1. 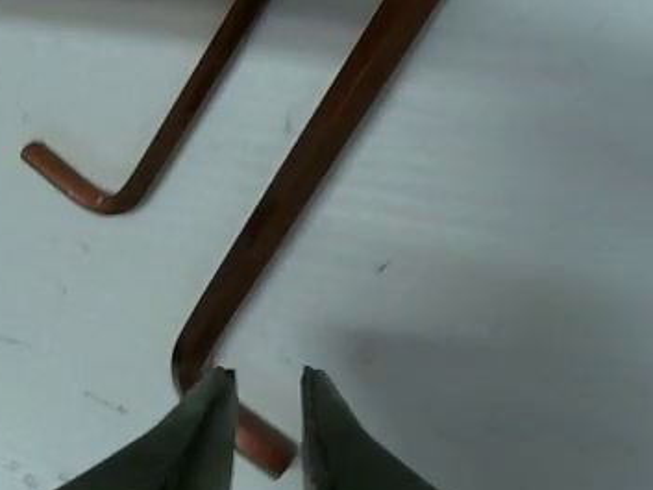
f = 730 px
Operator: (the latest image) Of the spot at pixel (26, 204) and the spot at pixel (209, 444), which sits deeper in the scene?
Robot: The spot at pixel (26, 204).
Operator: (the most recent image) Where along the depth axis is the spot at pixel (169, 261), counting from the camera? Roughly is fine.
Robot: 196 mm.
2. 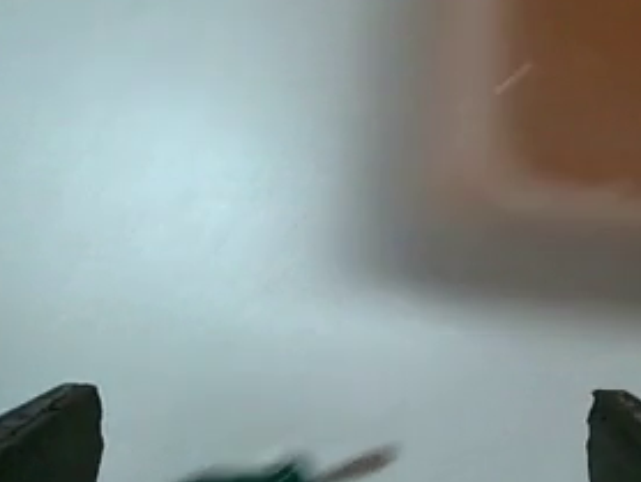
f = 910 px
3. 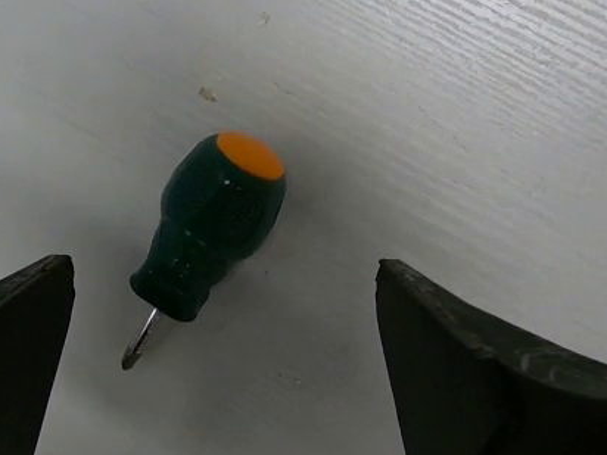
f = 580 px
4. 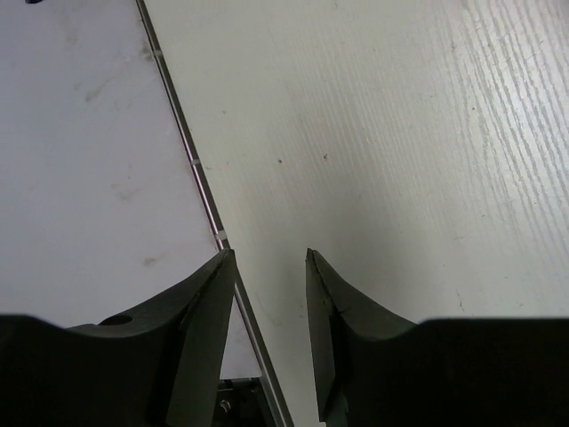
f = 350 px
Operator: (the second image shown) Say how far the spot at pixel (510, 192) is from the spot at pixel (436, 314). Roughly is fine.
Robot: 65 mm.
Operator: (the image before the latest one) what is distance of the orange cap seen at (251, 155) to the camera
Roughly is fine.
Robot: 164 mm.
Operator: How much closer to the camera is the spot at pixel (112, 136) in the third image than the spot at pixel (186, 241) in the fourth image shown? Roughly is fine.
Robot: 115 mm.
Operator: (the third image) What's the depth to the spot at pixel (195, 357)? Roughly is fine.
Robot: 209 mm.
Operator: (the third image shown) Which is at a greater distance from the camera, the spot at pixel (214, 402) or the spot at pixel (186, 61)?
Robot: The spot at pixel (214, 402).
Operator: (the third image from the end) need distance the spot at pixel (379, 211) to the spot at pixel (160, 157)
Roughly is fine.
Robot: 92 mm.
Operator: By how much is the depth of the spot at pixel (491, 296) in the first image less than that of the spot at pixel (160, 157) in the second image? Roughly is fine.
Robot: 192 mm.
